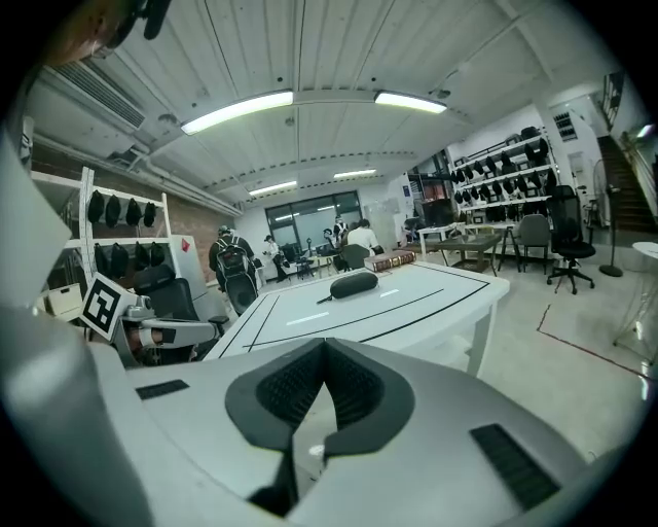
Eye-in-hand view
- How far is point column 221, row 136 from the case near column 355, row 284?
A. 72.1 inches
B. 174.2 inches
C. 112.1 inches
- C
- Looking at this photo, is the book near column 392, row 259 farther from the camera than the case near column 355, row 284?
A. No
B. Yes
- B
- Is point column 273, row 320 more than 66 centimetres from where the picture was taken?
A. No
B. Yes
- A
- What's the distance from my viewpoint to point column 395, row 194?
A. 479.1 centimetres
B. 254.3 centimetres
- A
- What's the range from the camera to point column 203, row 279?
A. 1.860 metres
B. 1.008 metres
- A
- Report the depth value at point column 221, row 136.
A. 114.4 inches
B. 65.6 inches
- B
